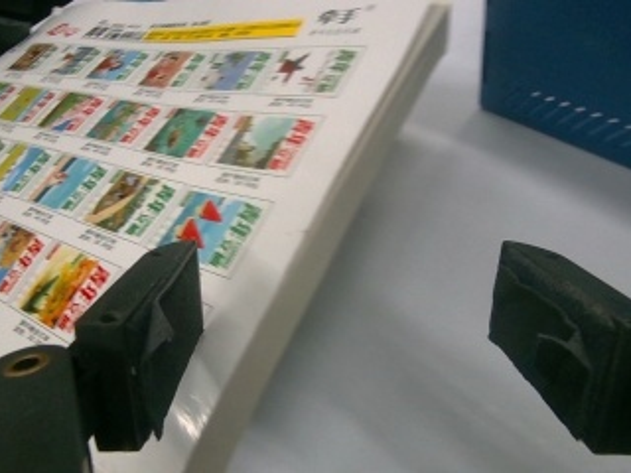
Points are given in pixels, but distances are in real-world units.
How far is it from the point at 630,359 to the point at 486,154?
5.77 inches

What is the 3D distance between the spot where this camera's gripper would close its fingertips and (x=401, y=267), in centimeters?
6.9

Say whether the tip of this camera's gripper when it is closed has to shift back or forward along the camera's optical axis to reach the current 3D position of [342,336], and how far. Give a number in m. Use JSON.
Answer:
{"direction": "forward", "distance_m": 0.052}

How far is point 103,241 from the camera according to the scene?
0.158m

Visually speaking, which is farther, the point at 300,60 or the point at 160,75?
the point at 160,75

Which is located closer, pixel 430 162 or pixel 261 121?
pixel 261 121

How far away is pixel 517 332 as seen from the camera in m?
0.088

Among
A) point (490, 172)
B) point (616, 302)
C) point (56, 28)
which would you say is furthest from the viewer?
point (56, 28)

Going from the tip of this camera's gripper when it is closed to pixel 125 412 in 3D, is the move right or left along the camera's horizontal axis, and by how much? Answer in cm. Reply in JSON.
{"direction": "left", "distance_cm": 3.7}

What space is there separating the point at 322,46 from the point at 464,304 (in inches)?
4.53

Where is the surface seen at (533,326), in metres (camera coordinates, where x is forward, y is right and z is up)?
(0.083, 0.042, -0.017)

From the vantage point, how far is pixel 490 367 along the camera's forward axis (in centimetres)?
14.6

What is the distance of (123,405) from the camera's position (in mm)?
66

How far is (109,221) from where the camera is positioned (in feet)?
0.531

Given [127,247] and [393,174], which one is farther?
[393,174]

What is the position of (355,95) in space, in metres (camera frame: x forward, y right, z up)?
(0.152, 0.014, 0.050)

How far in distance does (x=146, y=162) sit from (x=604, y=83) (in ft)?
0.578

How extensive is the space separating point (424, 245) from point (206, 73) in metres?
0.121

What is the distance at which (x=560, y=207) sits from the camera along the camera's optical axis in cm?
17.2

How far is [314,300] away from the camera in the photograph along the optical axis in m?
0.177

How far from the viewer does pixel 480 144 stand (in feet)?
0.658

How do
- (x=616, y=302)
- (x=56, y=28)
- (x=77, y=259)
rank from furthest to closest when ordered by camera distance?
1. (x=56, y=28)
2. (x=77, y=259)
3. (x=616, y=302)

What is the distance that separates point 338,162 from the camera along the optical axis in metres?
0.139

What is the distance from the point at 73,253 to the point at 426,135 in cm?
16.6

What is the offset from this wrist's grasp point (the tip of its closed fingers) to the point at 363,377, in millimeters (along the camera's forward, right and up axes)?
(42, 11, -44)

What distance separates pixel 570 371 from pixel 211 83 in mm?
167

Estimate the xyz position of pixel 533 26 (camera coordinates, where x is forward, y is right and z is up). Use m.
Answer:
(0.163, 0.083, 0.080)
